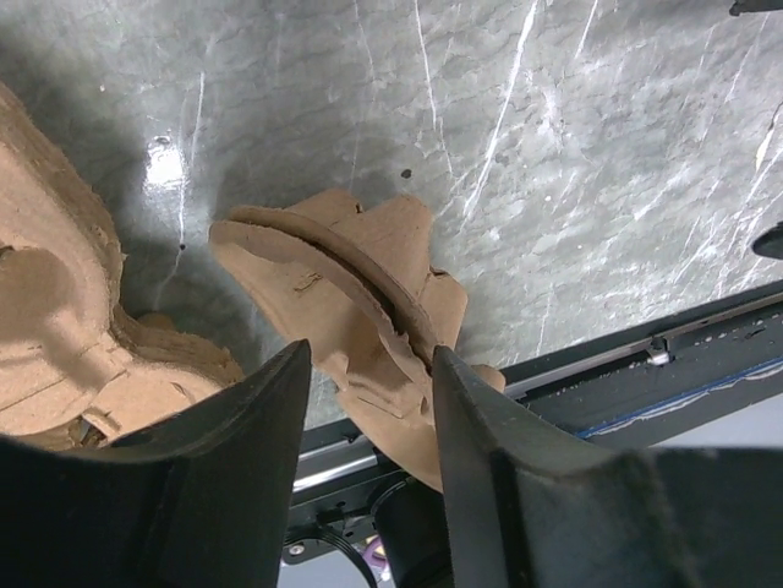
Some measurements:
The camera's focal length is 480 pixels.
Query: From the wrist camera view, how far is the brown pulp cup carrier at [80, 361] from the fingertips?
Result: roughly 0.098 m
